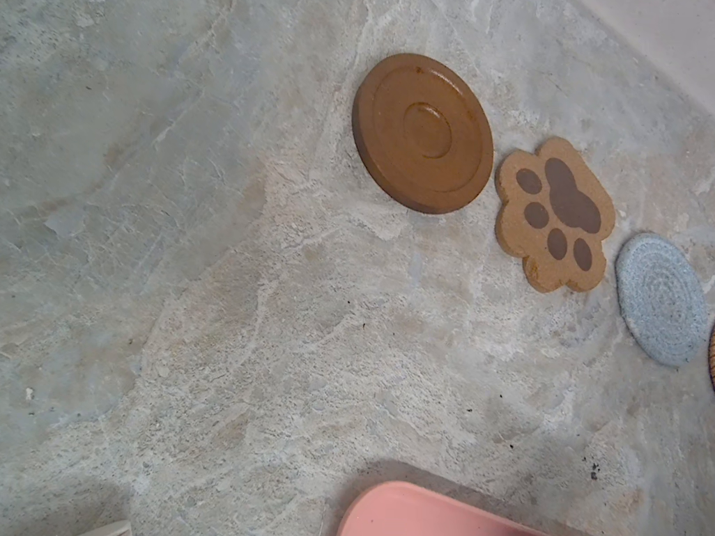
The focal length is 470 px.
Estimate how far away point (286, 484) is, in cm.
25.0
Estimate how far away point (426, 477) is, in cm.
28.3
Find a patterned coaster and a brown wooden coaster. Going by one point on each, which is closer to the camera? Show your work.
Patterned coaster: at (660, 295), depth ≈ 40.2 cm
Brown wooden coaster: at (419, 121), depth ≈ 33.2 cm
Comparison: 33.2 < 40.2
Closer to the camera: brown wooden coaster
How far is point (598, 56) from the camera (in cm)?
44.2
